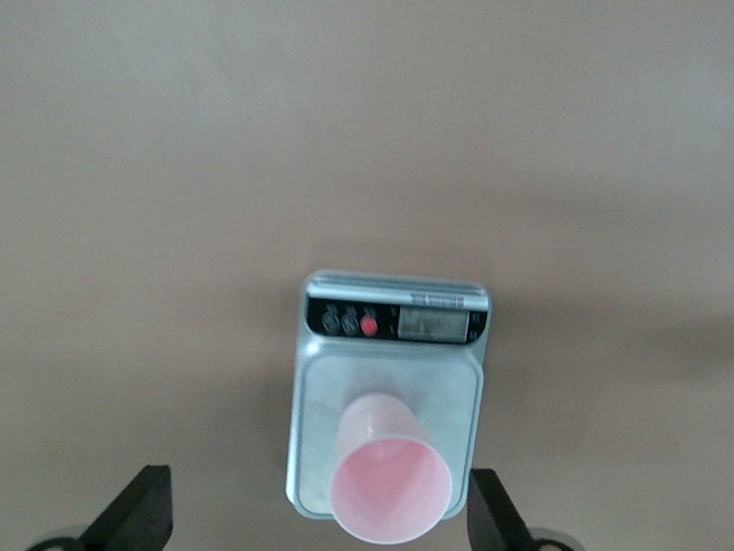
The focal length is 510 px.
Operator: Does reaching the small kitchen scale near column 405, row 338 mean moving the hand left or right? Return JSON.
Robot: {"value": "right"}
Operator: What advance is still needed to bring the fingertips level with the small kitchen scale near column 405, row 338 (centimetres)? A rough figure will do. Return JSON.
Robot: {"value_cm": 23}
